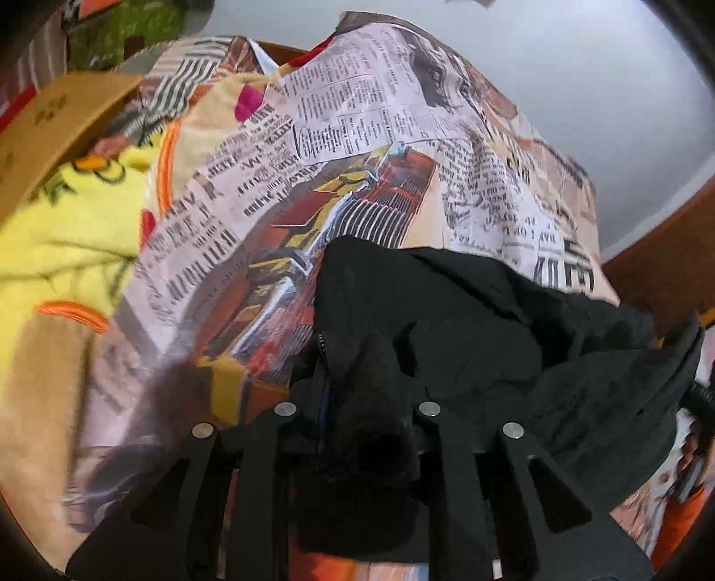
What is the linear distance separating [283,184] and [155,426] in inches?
7.92

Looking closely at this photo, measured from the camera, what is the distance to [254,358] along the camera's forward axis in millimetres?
156

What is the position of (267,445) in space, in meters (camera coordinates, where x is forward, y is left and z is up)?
(0.062, 0.024, -0.042)

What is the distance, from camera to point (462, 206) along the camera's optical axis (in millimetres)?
262

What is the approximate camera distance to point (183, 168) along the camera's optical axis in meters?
0.173

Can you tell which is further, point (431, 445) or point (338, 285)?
point (338, 285)

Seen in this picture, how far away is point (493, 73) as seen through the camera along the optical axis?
2.672 feet

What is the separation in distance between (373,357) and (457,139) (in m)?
0.287

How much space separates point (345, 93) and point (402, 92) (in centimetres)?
6.5

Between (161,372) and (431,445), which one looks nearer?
(431,445)

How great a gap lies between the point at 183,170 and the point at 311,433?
0.694 feet

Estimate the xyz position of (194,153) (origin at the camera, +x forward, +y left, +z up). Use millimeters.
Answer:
(182, 139, 115)

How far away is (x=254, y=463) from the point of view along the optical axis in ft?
0.180

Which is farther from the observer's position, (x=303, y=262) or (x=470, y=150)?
(x=470, y=150)

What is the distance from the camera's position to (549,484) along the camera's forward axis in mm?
45

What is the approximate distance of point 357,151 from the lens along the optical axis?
0.243 meters

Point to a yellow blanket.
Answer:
(67, 232)

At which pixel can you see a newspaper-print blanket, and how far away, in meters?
(357,124), 0.240 meters

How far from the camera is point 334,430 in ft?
0.246

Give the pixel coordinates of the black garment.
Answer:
[513,322]
